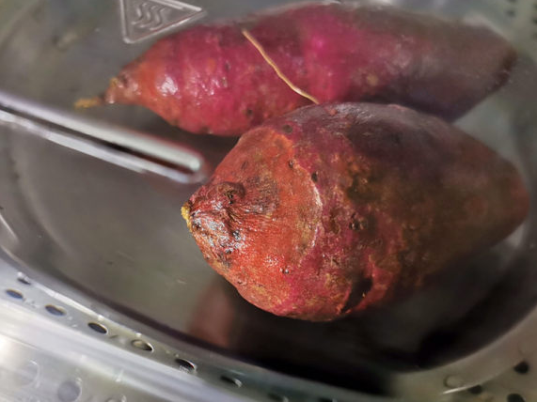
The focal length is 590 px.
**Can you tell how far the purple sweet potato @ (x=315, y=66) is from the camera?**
The depth is 22.2 centimeters.

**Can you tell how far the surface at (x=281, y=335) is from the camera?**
The depth is 20.5 centimeters.

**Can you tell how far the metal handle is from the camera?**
The depth is 23.4 centimeters.

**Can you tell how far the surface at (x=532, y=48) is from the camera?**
The depth is 23.9 centimeters.

